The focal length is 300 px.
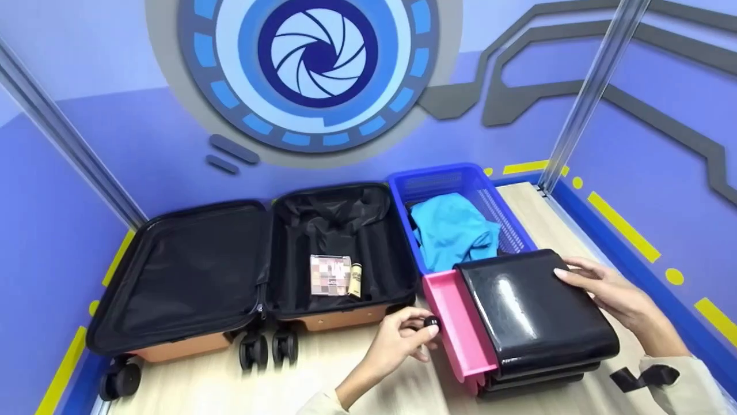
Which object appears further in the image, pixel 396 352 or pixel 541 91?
pixel 541 91

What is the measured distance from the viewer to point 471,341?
0.51 meters

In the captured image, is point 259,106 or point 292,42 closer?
point 292,42

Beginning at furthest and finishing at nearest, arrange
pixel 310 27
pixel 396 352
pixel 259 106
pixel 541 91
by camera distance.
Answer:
pixel 541 91 → pixel 259 106 → pixel 310 27 → pixel 396 352

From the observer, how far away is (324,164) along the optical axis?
32.51 inches

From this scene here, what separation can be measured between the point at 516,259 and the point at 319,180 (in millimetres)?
529

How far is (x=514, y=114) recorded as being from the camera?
803 millimetres

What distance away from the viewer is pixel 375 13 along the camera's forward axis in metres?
0.58

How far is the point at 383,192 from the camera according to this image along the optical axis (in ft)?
2.80

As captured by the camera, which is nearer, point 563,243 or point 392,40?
point 392,40

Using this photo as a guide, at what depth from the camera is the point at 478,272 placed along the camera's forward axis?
54.3cm

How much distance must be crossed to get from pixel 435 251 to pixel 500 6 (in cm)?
53.4

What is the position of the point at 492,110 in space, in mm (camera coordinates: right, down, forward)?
(332, -237, 790)

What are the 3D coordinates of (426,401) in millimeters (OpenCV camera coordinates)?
(114, 370, 564)

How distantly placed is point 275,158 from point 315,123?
5.79 inches

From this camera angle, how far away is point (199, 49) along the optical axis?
0.58m

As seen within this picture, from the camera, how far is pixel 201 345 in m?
0.63

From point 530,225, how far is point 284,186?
692 mm

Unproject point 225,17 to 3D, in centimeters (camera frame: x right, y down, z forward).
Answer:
(-25.1, -33.4, 55.0)

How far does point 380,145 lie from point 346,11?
12.94 inches

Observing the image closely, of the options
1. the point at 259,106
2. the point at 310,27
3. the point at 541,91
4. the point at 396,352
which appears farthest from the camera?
the point at 541,91

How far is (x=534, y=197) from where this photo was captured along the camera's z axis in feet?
3.02

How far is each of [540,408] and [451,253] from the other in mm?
316
